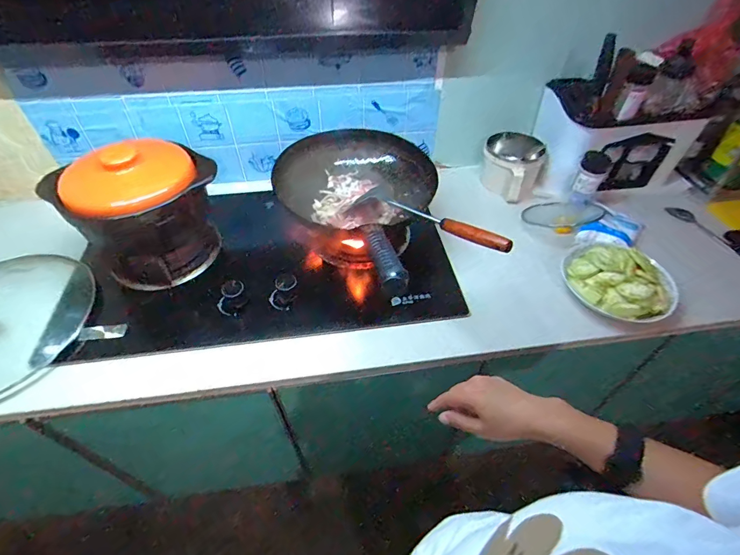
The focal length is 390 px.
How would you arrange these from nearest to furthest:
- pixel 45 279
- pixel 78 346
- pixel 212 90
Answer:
pixel 78 346 < pixel 45 279 < pixel 212 90

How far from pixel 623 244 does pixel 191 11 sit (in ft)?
3.02

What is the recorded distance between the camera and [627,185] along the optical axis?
38.08 inches

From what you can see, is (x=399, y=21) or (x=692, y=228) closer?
(x=399, y=21)

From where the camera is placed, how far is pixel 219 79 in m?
0.81

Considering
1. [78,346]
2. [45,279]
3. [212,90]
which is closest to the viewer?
[78,346]

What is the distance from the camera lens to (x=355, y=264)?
77.9cm

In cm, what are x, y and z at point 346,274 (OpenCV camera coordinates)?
(-4.7, -0.7, 79.2)

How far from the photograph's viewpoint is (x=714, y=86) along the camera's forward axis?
0.78 metres

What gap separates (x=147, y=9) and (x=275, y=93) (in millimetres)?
255

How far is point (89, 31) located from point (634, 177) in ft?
3.88

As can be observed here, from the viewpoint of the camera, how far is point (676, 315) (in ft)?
2.24

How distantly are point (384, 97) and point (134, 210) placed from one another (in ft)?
1.81

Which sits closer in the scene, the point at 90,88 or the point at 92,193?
the point at 92,193

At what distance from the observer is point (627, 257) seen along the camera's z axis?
695 mm

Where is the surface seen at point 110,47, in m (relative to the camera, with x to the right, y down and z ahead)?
(-0.491, -0.436, 0.743)

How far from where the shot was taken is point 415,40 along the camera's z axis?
0.77 m

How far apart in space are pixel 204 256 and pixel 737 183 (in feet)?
3.81

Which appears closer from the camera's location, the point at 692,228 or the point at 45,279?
the point at 45,279

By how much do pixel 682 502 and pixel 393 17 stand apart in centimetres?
83.9

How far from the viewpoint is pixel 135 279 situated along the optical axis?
2.323 ft

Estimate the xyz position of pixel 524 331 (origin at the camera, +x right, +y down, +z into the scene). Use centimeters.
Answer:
(27.8, 9.7, 70.5)

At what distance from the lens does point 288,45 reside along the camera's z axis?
774 millimetres
